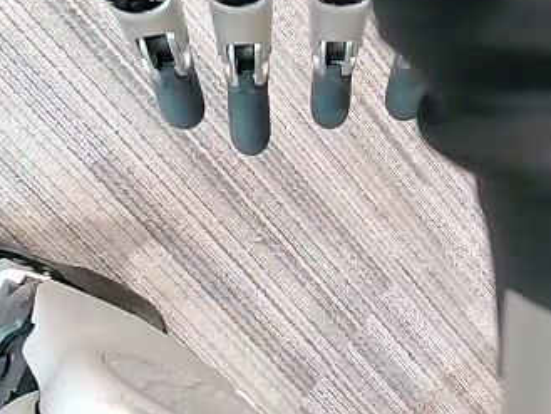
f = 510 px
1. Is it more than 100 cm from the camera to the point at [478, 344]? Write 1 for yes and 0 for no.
0
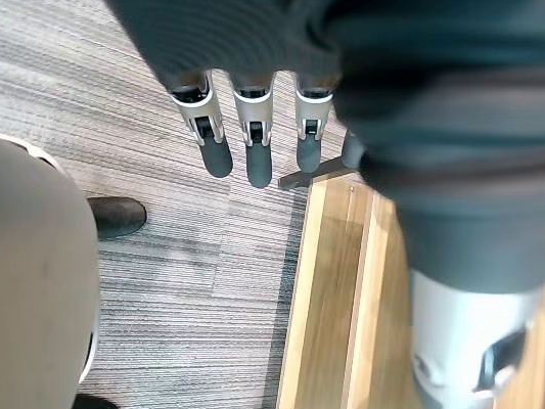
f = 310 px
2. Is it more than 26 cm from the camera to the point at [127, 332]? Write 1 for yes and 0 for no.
1
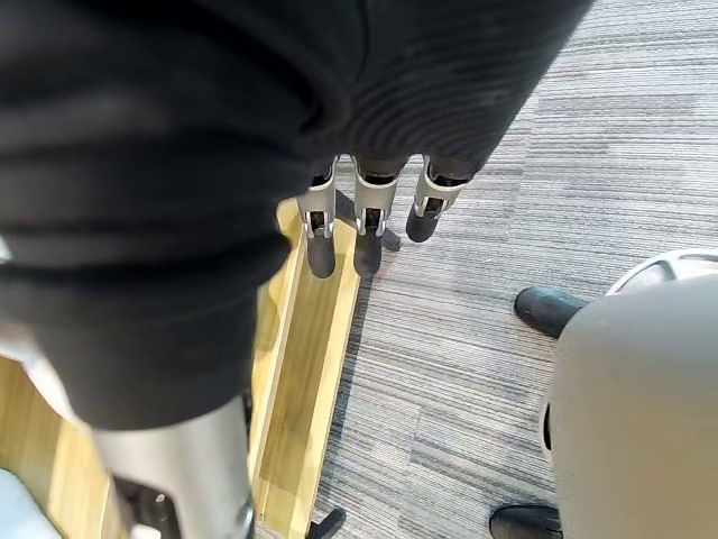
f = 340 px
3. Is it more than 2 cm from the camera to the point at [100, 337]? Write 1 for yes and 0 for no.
1
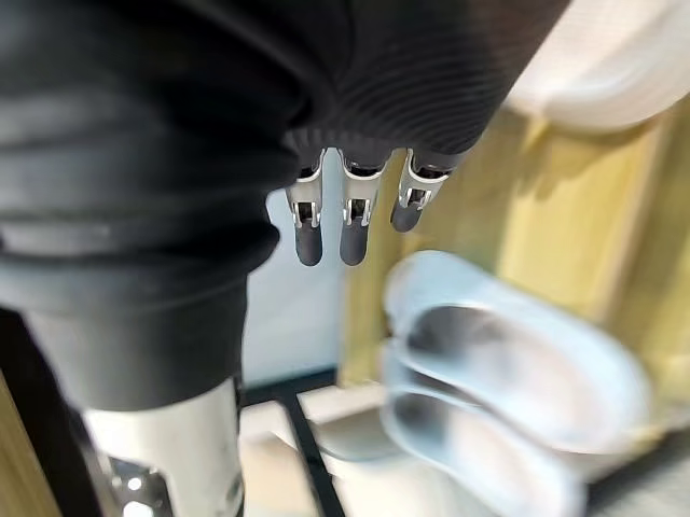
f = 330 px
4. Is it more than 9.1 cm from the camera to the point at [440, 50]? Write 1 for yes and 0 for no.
0
